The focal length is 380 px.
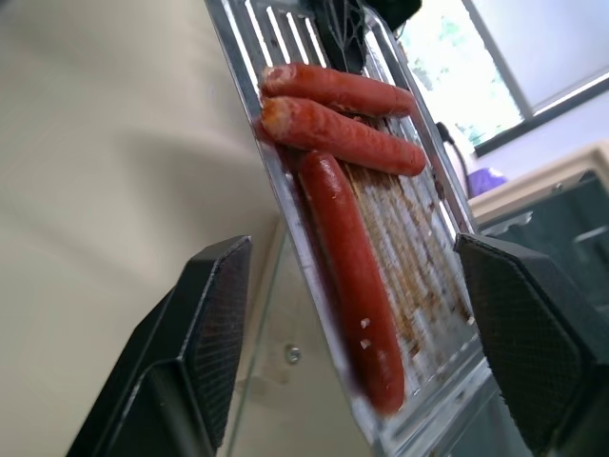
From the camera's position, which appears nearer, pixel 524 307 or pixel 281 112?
pixel 524 307

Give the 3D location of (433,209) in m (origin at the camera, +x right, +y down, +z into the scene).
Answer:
(0.080, -0.011, 0.226)

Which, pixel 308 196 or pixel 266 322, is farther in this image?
pixel 266 322

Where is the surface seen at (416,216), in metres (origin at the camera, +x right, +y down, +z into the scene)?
(0.065, -0.006, 0.209)

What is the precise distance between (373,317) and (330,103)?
0.313 feet

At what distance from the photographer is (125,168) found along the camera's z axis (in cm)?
19.5

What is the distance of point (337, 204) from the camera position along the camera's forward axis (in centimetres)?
13.8

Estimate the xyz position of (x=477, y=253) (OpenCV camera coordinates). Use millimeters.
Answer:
(43, 6, 90)

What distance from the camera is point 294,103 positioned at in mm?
136

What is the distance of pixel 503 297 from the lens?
2.98 inches

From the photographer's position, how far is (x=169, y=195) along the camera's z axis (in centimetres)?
20.9

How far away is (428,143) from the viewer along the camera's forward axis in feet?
0.799

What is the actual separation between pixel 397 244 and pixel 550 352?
0.128 meters

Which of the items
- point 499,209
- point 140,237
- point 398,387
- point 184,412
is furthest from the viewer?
point 499,209

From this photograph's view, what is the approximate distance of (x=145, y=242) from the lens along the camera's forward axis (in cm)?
18.4

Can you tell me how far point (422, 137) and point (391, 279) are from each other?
115 millimetres

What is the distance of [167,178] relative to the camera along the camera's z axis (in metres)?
0.213

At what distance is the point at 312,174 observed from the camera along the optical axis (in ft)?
0.464

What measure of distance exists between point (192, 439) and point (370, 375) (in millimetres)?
78

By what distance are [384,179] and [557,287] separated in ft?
0.459

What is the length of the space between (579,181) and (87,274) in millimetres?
310

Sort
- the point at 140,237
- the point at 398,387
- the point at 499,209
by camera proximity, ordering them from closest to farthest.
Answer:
1. the point at 398,387
2. the point at 140,237
3. the point at 499,209

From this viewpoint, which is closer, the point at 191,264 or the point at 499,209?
the point at 191,264
